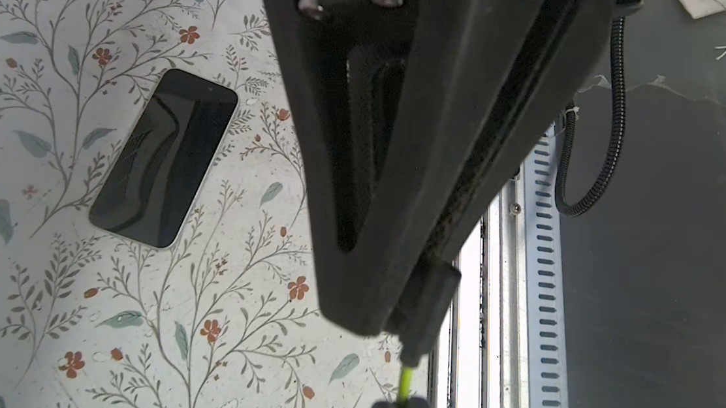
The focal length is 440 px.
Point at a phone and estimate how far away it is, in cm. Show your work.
Position in the image: (143, 203)
Endpoints: (126, 236), (201, 78)
Size in the image = sqrt((201 - 126)**2 + (236 - 78)**2) = 175 px
Real size ~ 14.4 cm
Distance = focal length * real size / size in the image = 440 * 14.4 / 175 = 36.2 cm
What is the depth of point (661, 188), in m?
0.497
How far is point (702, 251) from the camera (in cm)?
48.4
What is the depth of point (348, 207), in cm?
8.9
